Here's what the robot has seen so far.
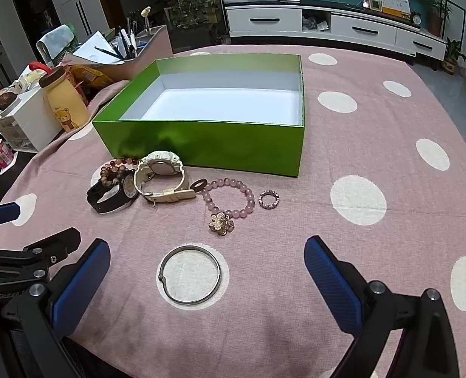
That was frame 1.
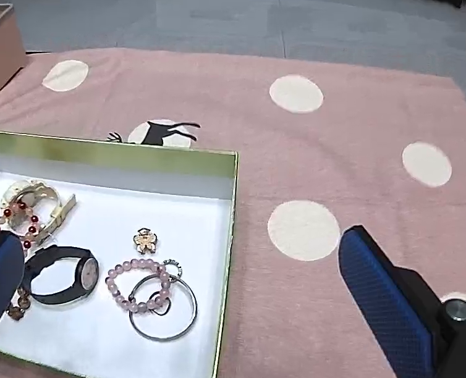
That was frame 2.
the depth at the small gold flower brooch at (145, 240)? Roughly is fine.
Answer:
34 centimetres
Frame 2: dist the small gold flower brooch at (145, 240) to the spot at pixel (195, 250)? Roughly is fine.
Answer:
5 centimetres
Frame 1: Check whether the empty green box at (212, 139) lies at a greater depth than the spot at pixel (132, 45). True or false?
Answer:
false
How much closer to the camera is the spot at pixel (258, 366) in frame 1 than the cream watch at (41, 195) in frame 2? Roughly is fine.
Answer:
21 centimetres
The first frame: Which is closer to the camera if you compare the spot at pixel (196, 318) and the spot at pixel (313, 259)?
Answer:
the spot at pixel (313, 259)
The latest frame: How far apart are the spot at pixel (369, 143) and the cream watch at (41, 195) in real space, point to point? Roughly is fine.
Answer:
38 centimetres
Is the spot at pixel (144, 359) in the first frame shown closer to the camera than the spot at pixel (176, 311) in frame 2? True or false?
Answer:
true
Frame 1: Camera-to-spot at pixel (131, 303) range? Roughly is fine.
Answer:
19 centimetres
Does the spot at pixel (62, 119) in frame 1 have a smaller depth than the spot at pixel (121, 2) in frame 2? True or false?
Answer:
true
